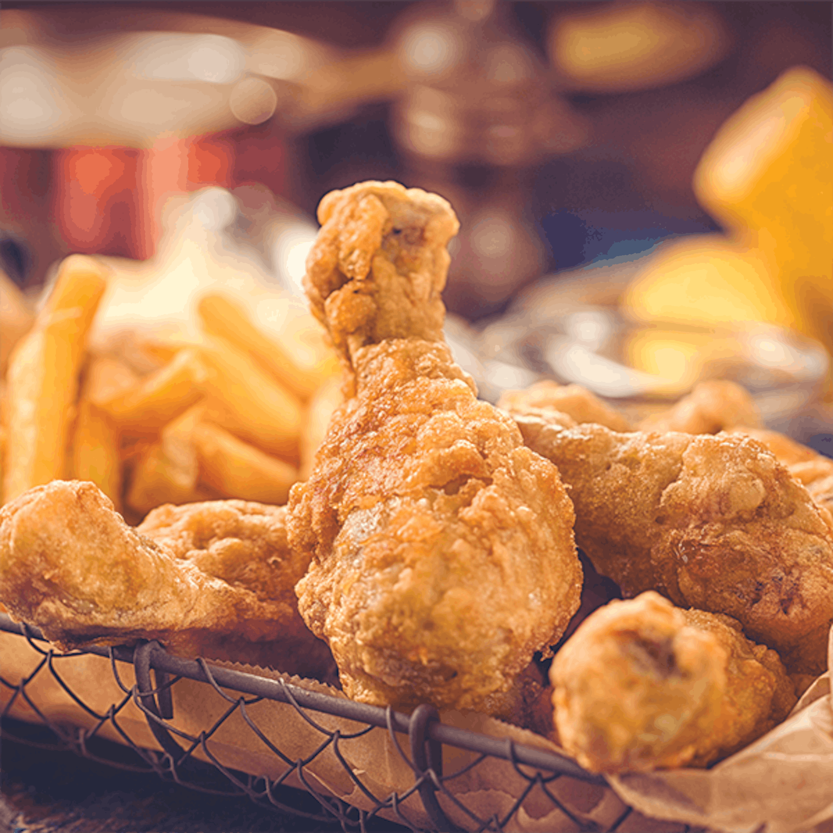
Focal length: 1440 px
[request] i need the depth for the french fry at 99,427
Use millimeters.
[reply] 412 millimeters
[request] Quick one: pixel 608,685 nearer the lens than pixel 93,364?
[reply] yes
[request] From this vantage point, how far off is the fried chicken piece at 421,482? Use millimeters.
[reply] 304 millimeters
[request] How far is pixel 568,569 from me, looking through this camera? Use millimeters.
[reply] 305 millimeters
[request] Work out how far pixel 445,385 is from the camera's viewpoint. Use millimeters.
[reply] 323 millimeters
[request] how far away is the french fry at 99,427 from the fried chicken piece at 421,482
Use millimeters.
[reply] 143 millimeters
